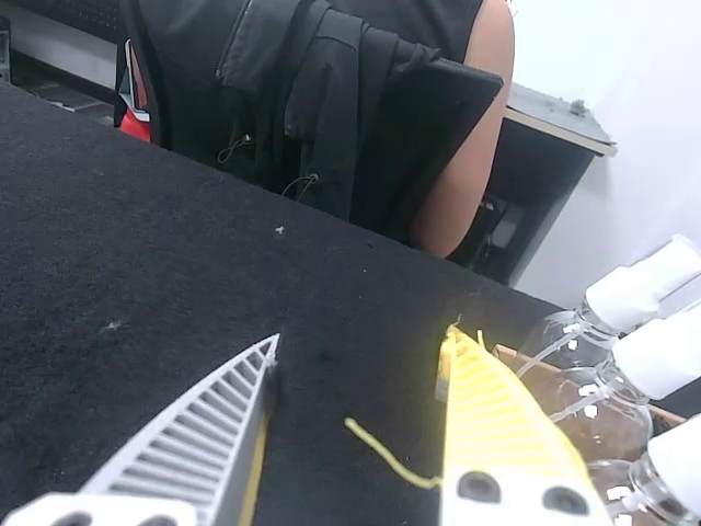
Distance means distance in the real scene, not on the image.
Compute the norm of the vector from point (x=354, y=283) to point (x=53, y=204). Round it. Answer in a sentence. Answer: The actual distance between point (x=354, y=283) and point (x=53, y=204) is close to 0.22 meters.
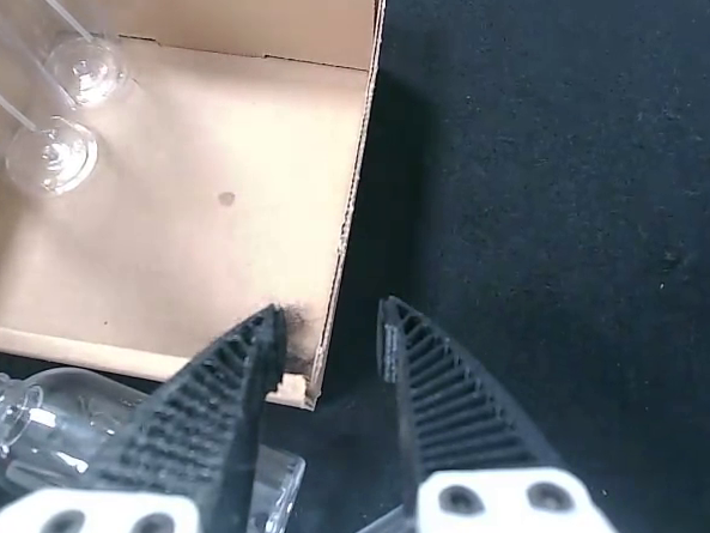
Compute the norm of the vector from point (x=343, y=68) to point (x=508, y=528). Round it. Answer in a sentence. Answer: The actual distance between point (x=343, y=68) and point (x=508, y=528) is close to 0.21 meters.
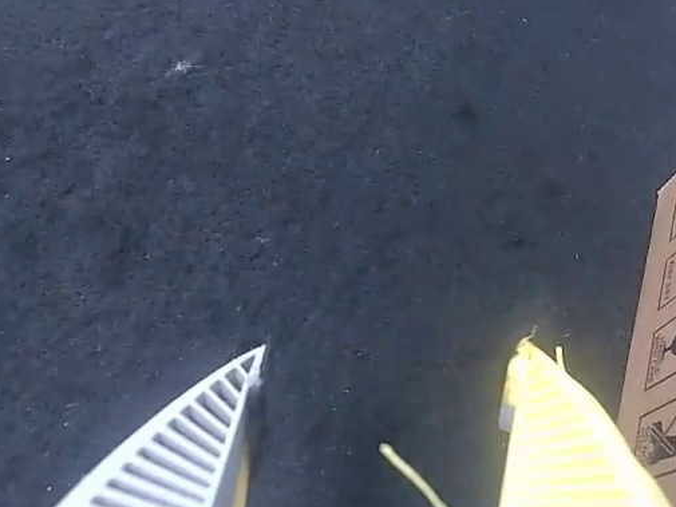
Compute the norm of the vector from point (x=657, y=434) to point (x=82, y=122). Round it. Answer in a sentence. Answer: The actual distance between point (x=657, y=434) and point (x=82, y=122) is close to 0.22 meters.
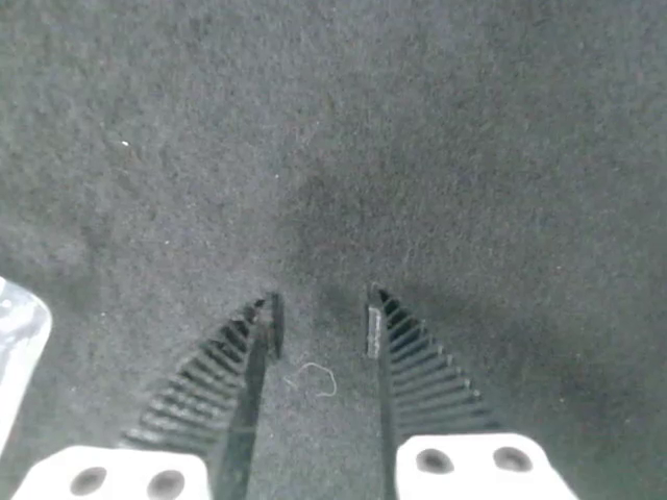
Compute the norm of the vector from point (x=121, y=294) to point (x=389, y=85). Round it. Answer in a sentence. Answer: The actual distance between point (x=121, y=294) and point (x=389, y=85) is close to 0.10 meters.
